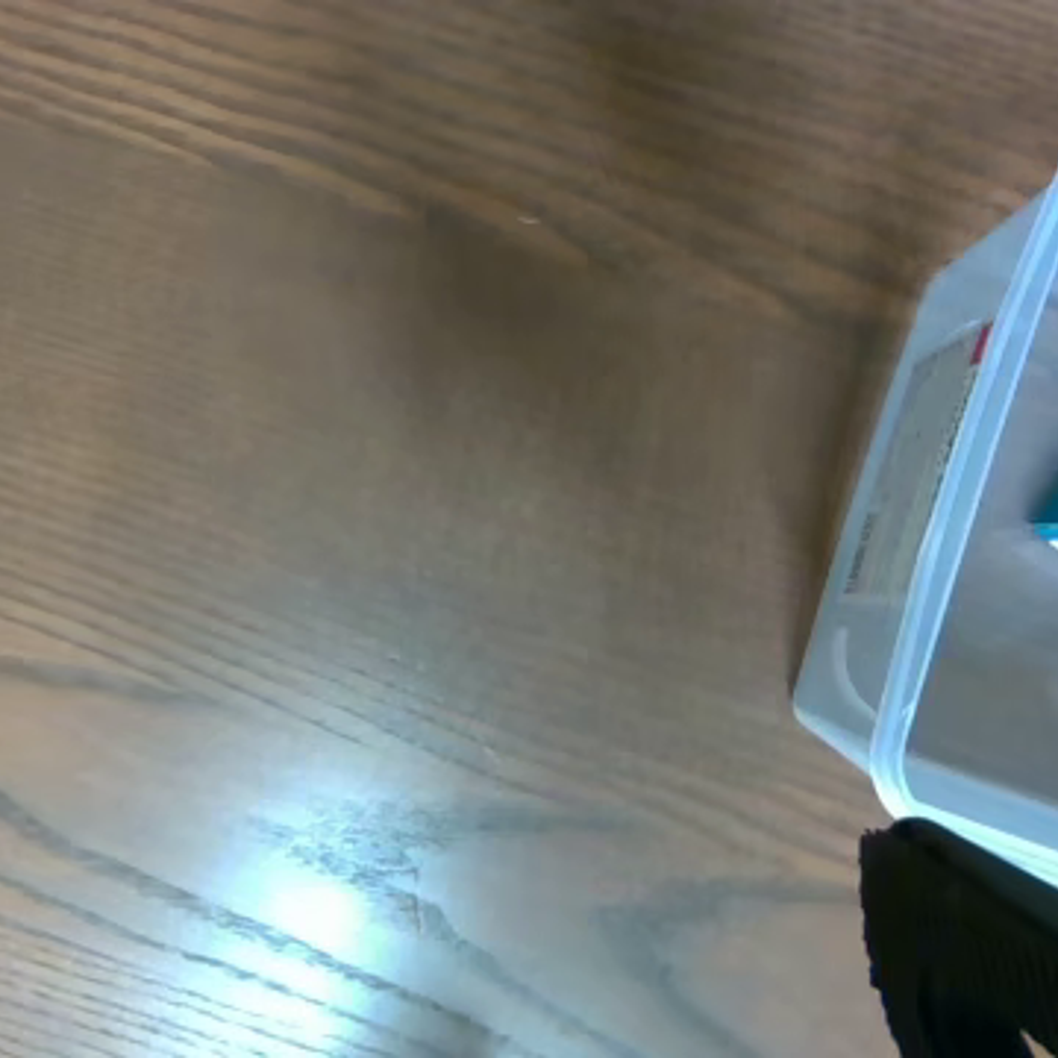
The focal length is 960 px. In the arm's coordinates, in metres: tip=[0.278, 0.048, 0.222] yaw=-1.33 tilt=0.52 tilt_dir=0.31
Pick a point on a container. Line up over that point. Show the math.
Container: pixel (991, 689)
Spot straight below the gripper: (428, 670)
Gap right in the image ≈ 0.188 m
Gap up in the image ≈ -0.004 m
Image right, in the arm's axes = (cos(yaw), sin(yaw)) = (cos(-1.33), sin(-1.33)) = (0.238, -0.971)
Image up, in the arm's axes = (-sin(yaw), cos(yaw)) = (0.971, 0.238)
Move = gap right × image right + gap up × image up = 0.188 × (0.238, -0.971) + (-0.004) × (0.971, 0.238) = (0.041, -0.183) m
New position = tip + move = (0.278, 0.048) + (0.041, -0.183) = (0.319, -0.135) m
Distance to move = √(0.041² + (-0.183)²) = 0.188 m
Lined up to begin with (within 0.02 m)? 0.188 ≥ 0.02, so no
